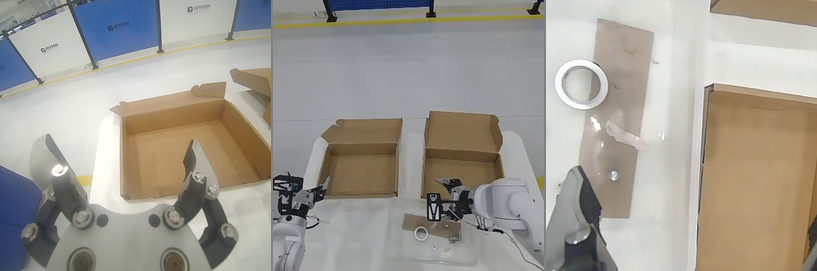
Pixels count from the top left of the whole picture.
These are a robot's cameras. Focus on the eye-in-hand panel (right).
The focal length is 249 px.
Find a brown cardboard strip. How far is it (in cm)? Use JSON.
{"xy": [618, 118], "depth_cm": 27.2}
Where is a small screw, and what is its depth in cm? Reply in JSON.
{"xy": [613, 175], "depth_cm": 27.8}
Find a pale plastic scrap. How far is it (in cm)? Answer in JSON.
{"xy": [626, 138], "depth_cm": 27.8}
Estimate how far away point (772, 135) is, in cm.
34.1
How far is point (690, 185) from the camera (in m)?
0.212
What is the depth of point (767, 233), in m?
0.361
